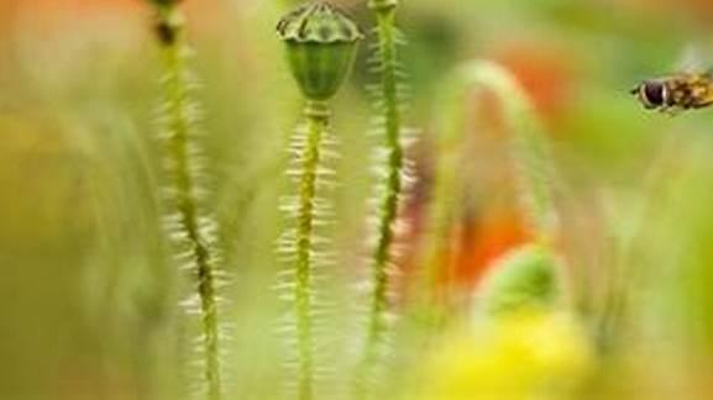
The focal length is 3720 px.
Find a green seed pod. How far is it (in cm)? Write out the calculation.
Location: (319, 47)
Edge pixels: (314, 4), (325, 99)
Size in pixels = √((325 − 314)² + (99 − 4)²) = 96 px
Actual size ≈ 1.1 cm
Distance from the camera = focal length × actual size ÷ size in pixels = 3720 × 1.1 ÷ 96 = 42.6 cm
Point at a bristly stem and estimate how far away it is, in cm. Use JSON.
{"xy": [392, 169], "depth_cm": 43.0}
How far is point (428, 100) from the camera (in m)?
0.520
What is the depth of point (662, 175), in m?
0.520
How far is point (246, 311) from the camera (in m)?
0.482
